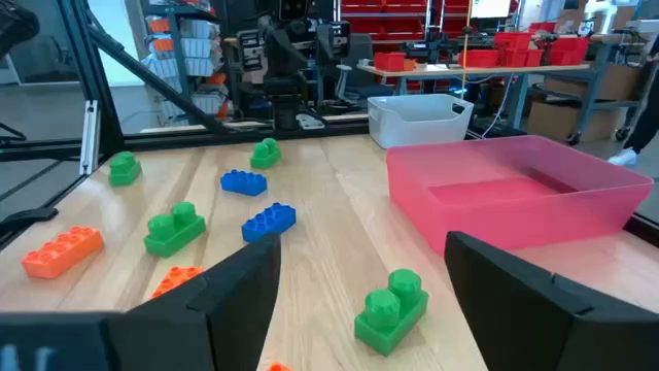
Please tell me how long the green block seen at 396,304 is. [cm]
6.3 cm

Who's closer to the camera, the blue block seen at 273,221 or the pink tray seen at 518,191?
the blue block

